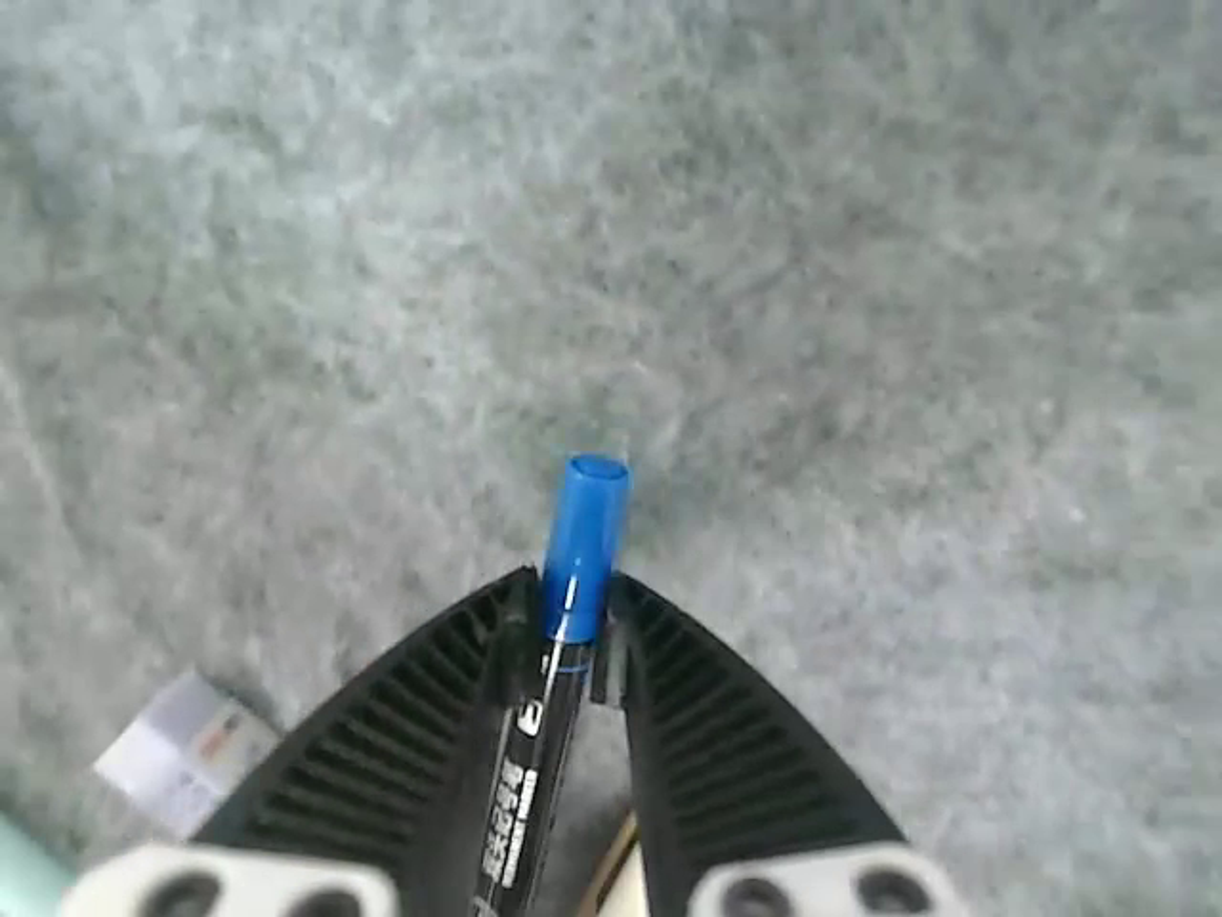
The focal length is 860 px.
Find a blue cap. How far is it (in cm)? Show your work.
Pixel: (583, 514)
Edge pixels: (565, 640), (601, 454)
Span in pixels = sqrt((601 - 565)^2 + (640 - 454)^2) = 189 px
True span ≈ 2.7 cm
Depth = focal length * true span / span in pixels = 860 * 2.7 / 189 = 12.3 cm
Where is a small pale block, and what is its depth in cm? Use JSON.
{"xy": [189, 751], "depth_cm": 13.8}
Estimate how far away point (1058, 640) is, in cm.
13.3
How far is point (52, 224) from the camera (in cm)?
12.3
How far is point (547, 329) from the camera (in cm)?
12.3
